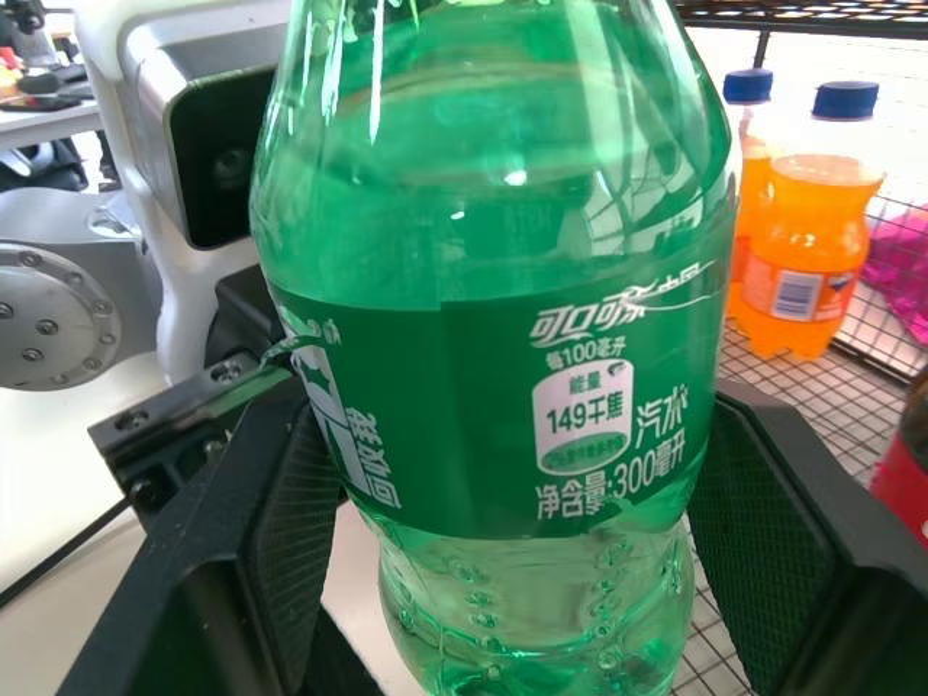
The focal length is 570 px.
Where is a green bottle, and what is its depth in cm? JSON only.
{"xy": [577, 293], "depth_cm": 5.3}
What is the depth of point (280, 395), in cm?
8.3
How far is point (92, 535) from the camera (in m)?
0.28
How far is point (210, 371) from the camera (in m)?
0.12
